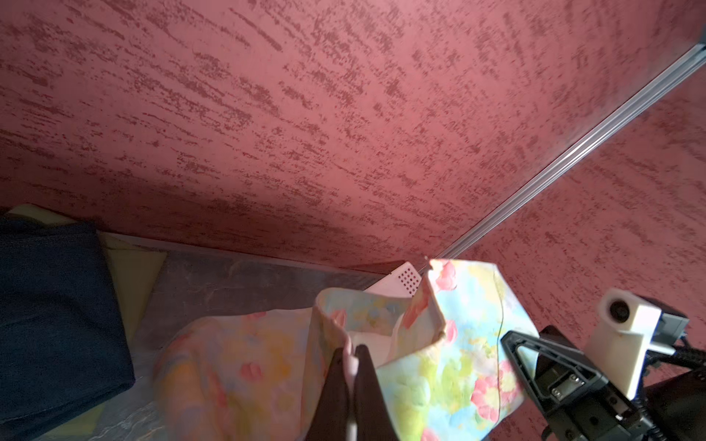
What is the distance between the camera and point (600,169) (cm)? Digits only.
68.7

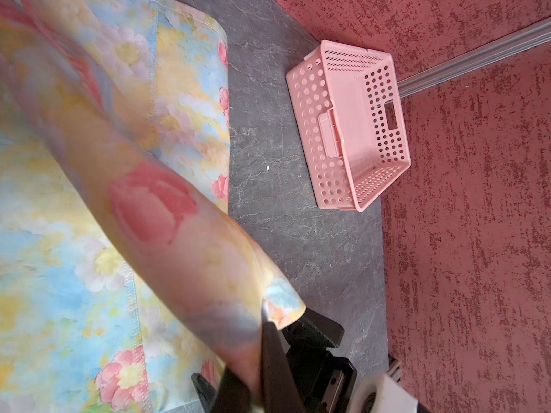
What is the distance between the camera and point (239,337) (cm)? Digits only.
6.9

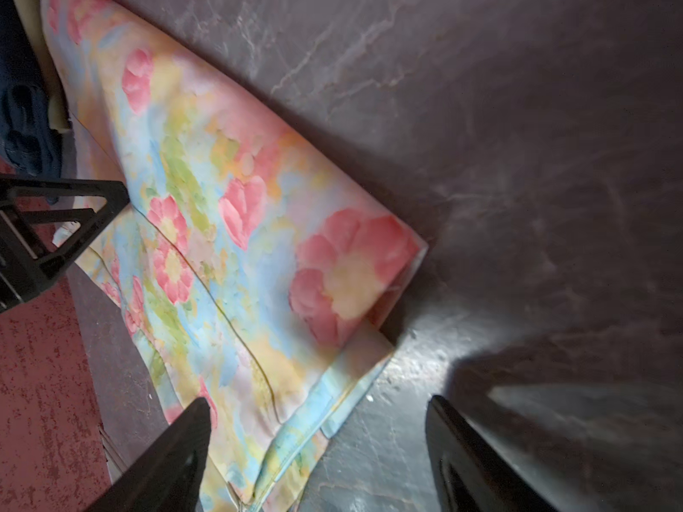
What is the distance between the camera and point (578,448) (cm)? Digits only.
8.5

